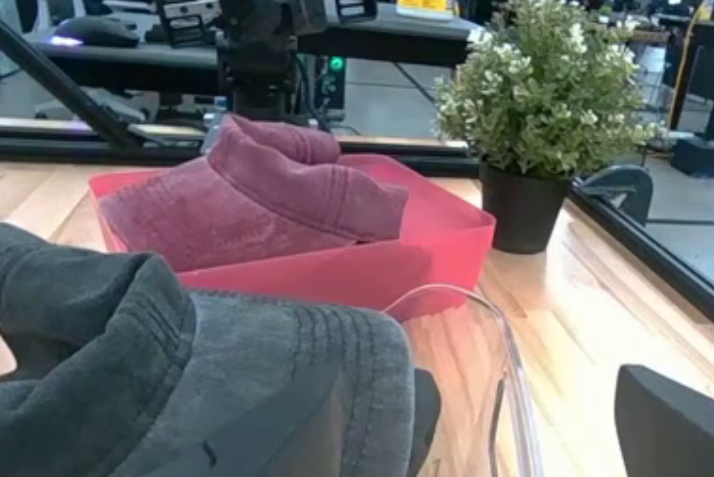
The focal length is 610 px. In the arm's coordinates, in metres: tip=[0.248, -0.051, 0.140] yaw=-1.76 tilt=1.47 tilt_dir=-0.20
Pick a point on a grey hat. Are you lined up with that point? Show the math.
Grey hat: at (113, 396)
Going straight down, the gripper lands: below the picture
Error right in the picture ≈ -0.094 m
Error up in the picture ≈ 0.051 m
Picture right, in the arm's axes = (cos(yaw), sin(yaw)) = (cos(-1.76), sin(-1.76)) = (-0.188, -0.982)
Picture up, in the arm's axes = (-sin(yaw), cos(yaw)) = (0.982, -0.188)
Move = error right × picture right + error up × picture up = -0.094 × (-0.188, -0.982) + 0.051 × (0.982, -0.188) = (0.068, 0.083) m
Target = tip + move = (0.248, -0.051) + (0.068, 0.083) = (0.316, 0.032) m
Length of the move = √(0.068² + 0.083²) = 0.107 m
Lined up (within 0.02 m)? 0.107 ≥ 0.02, so no
